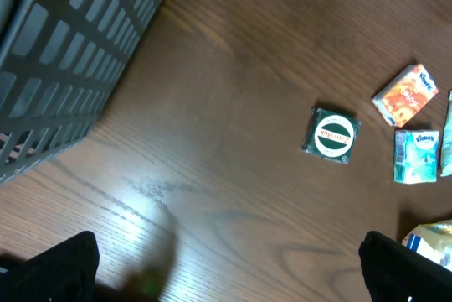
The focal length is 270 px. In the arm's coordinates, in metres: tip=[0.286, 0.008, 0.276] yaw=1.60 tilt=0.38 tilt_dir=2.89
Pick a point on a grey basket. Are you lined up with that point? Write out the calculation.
Grey basket: at (64, 50)
Where the gripper would land: (203, 157)
Error right in the image ≈ -0.093 m
Error up in the image ≈ 0.090 m
Image right, in the arm's axes = (cos(yaw), sin(yaw)) = (cos(1.60), sin(1.60)) = (-0.029, 1.000)
Image up, in the arm's axes = (-sin(yaw), cos(yaw)) = (-1.000, -0.029)
Move = error right * image right + error up * image up = -0.093 * (-0.029, 1.000) + 0.090 * (-1.000, -0.029) = (-0.087, -0.096) m
Goal = tip + move = (0.286, 0.008) + (-0.087, -0.096) = (0.199, -0.088) m
Length of the move = sqrt((-0.087)^2 + (-0.096)^2) = 0.130 m
Lined up (within 0.02 m)? 0.130 >= 0.02, so no
